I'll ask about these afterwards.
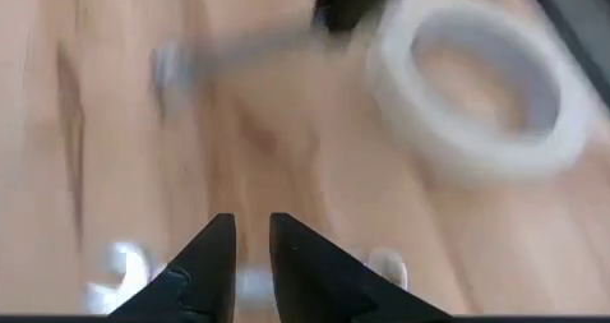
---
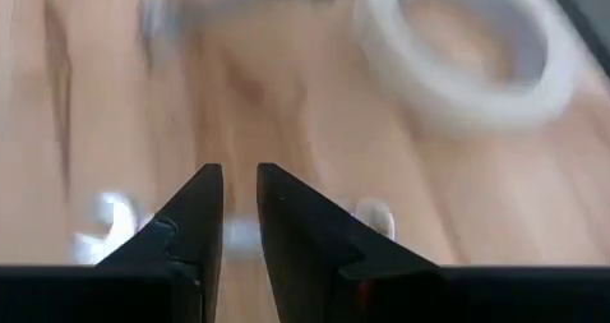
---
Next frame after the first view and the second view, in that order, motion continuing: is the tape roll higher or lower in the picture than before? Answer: higher
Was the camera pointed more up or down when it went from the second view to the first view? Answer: up
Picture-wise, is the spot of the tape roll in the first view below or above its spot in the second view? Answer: below
